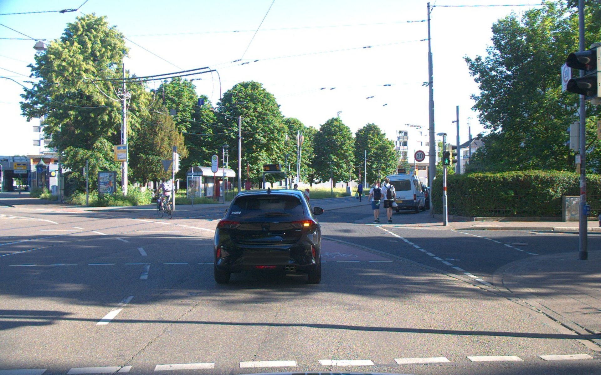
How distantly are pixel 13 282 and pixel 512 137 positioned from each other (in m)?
24.5

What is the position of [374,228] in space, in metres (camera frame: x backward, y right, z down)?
(-18.41, 2.50, 1.53)

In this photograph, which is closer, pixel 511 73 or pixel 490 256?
pixel 490 256

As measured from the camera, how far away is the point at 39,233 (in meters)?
16.0

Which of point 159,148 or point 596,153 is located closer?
point 596,153

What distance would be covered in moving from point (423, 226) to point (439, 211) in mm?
4100

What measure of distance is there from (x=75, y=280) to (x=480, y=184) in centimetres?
1765

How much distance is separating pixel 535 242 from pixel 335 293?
29.1ft

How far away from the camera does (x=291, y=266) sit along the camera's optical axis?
7550 mm

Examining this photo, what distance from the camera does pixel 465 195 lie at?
22.2 metres

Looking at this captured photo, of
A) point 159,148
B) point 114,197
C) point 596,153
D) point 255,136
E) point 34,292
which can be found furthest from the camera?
point 255,136

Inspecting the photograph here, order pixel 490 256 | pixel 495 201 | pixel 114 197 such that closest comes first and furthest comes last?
pixel 490 256 → pixel 495 201 → pixel 114 197

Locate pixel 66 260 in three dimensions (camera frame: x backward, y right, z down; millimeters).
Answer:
(-10176, -4815, 1461)

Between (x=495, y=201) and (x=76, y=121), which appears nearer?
(x=495, y=201)

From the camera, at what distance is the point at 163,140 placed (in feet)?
152

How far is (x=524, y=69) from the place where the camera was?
25134 mm

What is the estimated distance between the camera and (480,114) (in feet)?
83.4

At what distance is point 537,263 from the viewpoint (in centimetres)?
1022

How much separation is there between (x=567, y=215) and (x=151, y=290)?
63.0 feet

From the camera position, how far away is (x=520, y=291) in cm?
749

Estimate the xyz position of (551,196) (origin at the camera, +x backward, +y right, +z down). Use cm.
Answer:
(-2153, 1046, 49)

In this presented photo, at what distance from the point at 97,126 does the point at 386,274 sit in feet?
126

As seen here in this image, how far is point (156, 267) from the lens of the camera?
9409 millimetres
